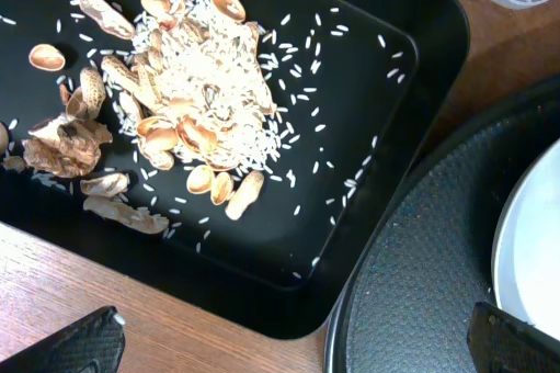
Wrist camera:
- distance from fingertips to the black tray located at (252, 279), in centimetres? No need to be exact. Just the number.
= 13
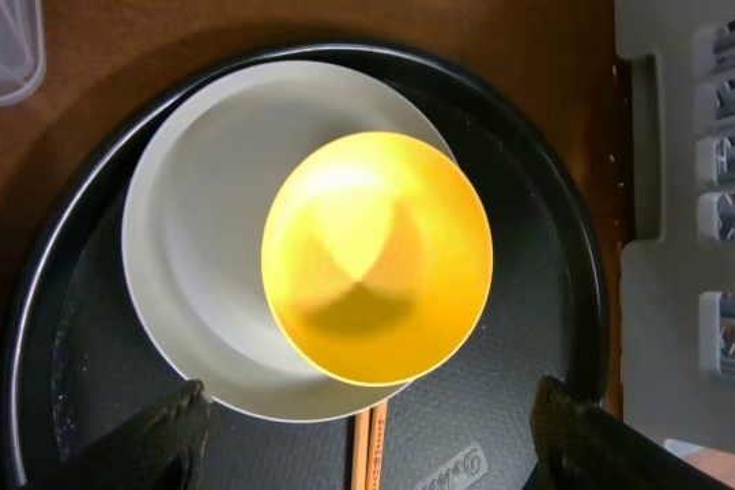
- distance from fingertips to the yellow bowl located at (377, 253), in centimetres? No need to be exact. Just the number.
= 16
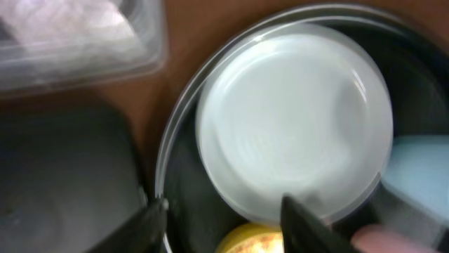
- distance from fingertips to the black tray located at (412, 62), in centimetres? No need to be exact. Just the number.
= 28
